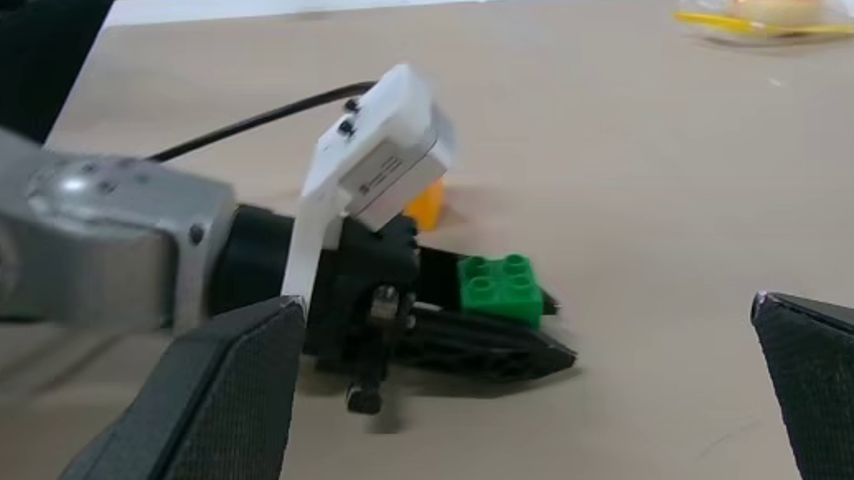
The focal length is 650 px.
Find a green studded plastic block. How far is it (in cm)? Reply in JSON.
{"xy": [500, 289], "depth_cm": 26.0}
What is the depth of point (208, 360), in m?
0.071
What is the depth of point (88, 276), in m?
0.209
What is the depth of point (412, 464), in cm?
22.9
